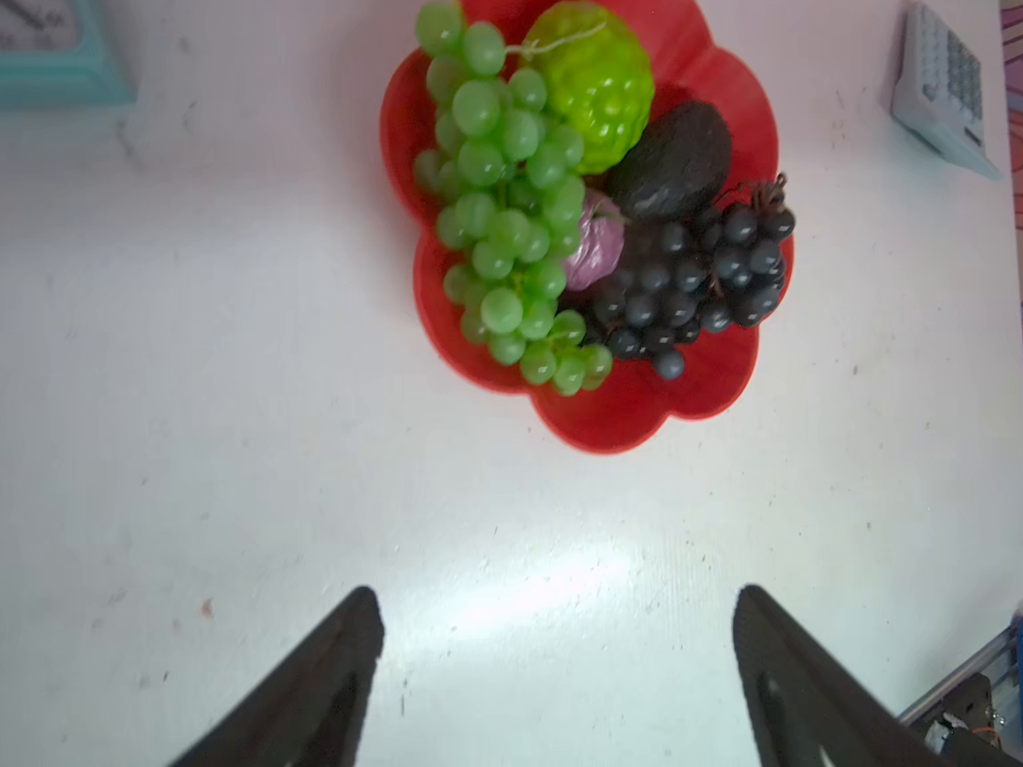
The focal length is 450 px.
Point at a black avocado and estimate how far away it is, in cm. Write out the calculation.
Pixel: (666, 179)
Opposite edges: (632, 220), (719, 115)
Span in pixels = √((719 − 632)² + (220 − 115)²) = 136 px
Real span ≈ 7.9 cm
Depth = focal length × real span ÷ span in pixels = 450 × 7.9 ÷ 136 = 26.1 cm
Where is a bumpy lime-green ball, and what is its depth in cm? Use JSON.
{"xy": [595, 71], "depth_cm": 21.2}
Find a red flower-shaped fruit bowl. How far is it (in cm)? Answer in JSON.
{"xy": [604, 420], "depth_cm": 25.0}
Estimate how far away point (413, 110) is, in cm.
20.2
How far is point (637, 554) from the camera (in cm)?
30.6
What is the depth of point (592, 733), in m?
0.29
